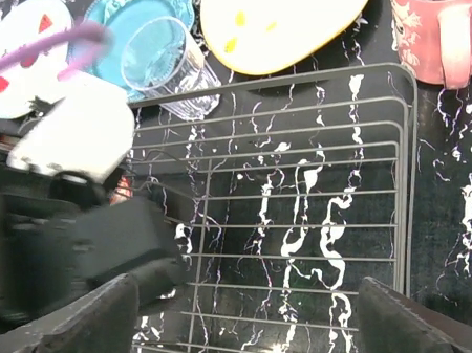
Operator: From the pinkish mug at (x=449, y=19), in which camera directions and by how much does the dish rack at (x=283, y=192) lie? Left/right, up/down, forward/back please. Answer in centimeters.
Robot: 10.1 cm to the left, then 10.4 cm down, then 14.6 cm forward.
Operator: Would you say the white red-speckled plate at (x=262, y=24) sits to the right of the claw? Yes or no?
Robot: Yes.
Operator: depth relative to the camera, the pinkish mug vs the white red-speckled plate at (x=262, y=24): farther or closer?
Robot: Closer.
